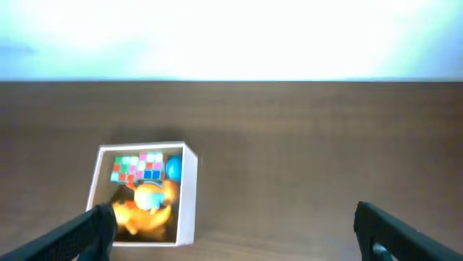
Can you estimate how wide the colour cube actually is? No need to be exact.
=> 0.06m.
